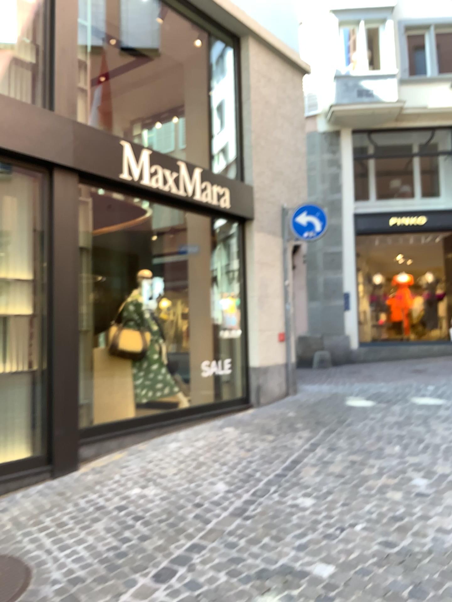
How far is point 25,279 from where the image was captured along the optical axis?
429 centimetres

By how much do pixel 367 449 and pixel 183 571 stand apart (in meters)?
2.29

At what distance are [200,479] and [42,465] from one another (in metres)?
1.42

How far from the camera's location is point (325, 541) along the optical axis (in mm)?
2900

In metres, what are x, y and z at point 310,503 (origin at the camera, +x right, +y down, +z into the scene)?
(0.57, 1.38, 3.44)

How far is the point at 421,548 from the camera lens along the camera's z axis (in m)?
2.70

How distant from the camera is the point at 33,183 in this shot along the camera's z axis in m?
4.41

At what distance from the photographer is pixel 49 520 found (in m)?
3.46

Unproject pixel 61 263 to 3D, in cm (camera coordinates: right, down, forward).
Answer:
(-146, -32, 448)

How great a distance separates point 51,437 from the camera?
4398mm

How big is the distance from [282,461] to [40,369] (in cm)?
221

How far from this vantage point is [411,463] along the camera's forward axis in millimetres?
3992

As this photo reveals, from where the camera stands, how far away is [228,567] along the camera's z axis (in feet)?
8.93

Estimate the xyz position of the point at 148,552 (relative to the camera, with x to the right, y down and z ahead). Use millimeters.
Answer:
(-455, 1467, 2949)

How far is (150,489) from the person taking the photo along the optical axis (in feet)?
12.7
